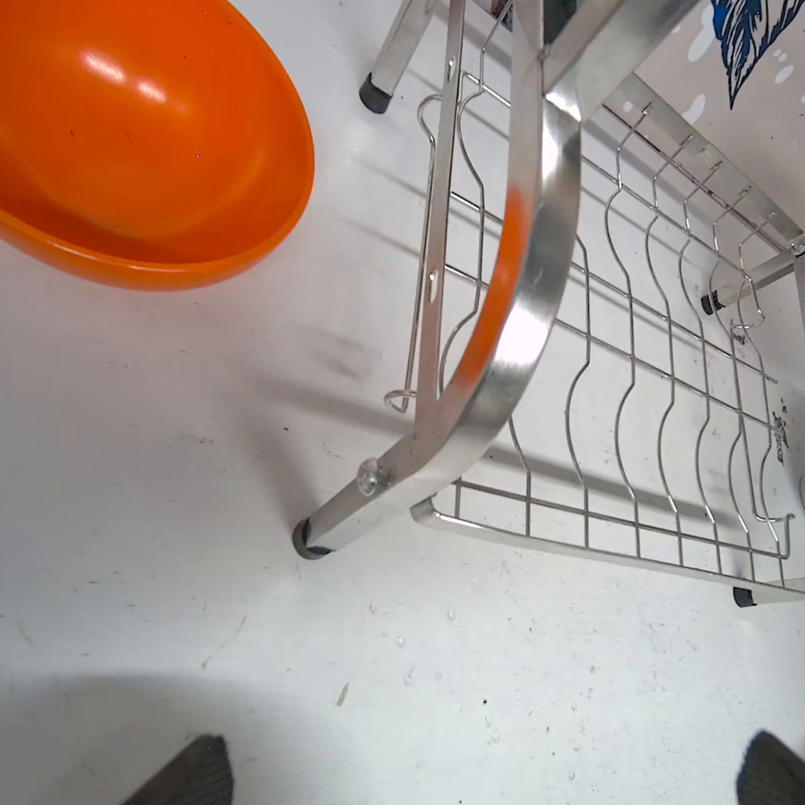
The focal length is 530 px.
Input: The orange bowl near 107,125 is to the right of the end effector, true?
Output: Nope.
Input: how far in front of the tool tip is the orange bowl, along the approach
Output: 15.7cm.
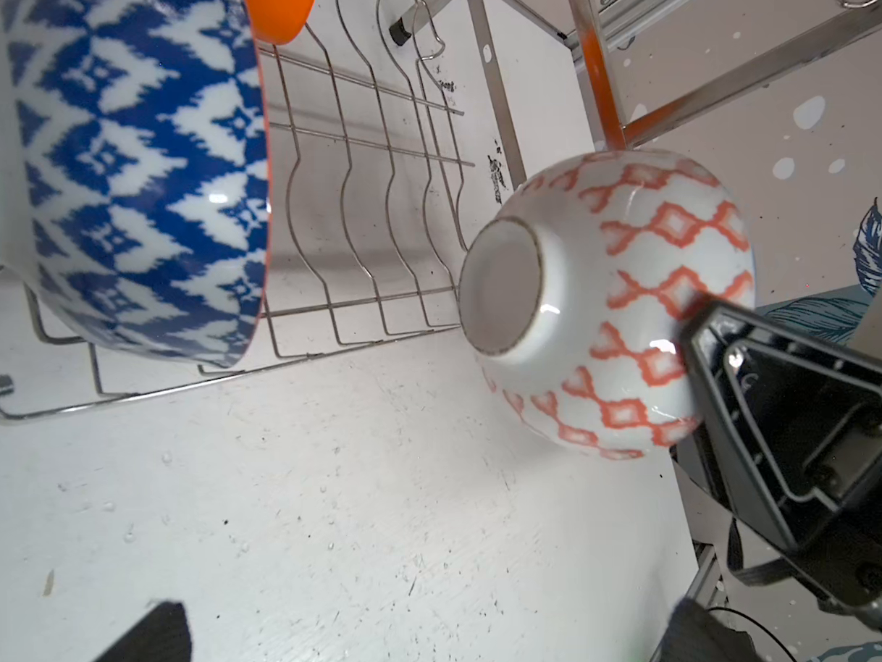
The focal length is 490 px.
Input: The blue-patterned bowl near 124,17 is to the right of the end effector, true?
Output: Nope.
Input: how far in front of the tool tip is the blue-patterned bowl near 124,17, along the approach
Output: 5.4cm.
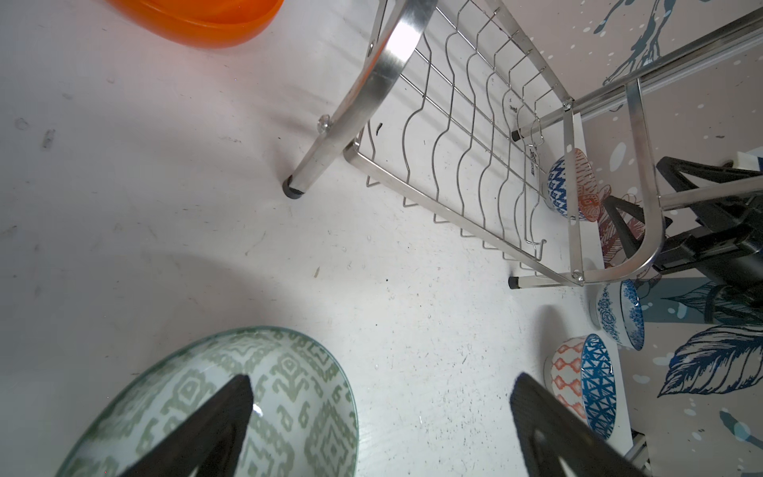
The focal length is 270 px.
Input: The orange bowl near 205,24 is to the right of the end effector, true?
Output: Nope.
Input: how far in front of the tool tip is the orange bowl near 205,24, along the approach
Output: 10.6cm.
